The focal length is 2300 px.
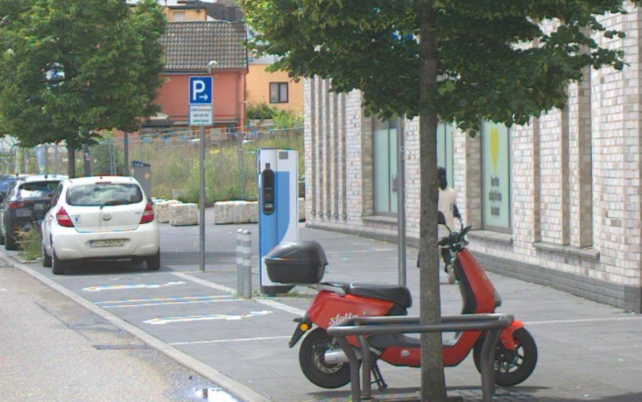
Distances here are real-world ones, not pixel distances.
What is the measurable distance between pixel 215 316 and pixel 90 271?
10.8 m

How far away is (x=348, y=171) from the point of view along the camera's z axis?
1917 inches

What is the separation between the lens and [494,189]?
113 feet

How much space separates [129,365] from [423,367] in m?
4.03

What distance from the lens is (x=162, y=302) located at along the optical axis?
2849 centimetres

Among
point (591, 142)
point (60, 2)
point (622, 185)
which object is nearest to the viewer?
point (622, 185)

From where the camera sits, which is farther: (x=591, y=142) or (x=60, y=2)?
(x=60, y=2)

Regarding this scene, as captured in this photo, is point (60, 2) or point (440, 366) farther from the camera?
point (60, 2)

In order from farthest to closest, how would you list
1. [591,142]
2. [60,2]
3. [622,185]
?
[60,2]
[591,142]
[622,185]

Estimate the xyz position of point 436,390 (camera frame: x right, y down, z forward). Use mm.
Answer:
(839, 1376, 16869)

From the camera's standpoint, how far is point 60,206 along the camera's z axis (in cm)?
3787

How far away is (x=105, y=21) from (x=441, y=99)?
24803mm

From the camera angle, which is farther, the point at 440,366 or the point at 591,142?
the point at 591,142

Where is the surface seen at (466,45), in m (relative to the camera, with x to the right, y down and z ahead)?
(1.03, -1.09, 16.38)

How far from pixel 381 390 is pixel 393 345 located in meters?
1.48

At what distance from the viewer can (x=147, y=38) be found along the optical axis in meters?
40.0

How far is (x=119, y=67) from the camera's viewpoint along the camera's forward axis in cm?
3961

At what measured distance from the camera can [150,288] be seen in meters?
31.6

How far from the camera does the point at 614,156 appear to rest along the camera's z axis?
26.0 metres

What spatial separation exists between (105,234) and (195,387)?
1801 cm

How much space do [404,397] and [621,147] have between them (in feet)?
29.7

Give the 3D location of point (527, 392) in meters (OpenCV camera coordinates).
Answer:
(1.47, 1.35, 16.48)

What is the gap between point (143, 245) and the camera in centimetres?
3554
